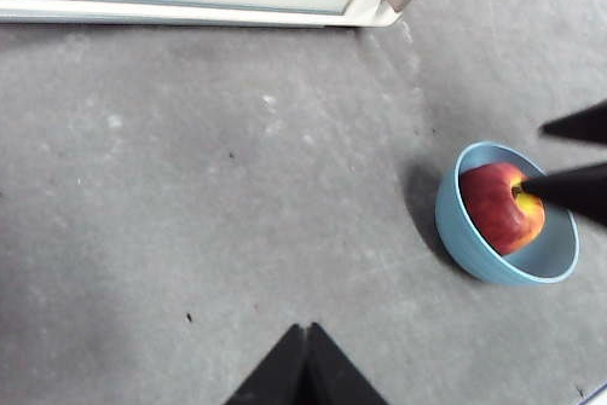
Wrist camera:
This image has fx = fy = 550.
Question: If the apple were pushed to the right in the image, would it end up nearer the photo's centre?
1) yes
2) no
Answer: 2

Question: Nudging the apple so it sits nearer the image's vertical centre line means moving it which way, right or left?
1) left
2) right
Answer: 1

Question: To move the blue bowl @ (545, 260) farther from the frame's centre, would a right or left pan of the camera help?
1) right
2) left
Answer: 2

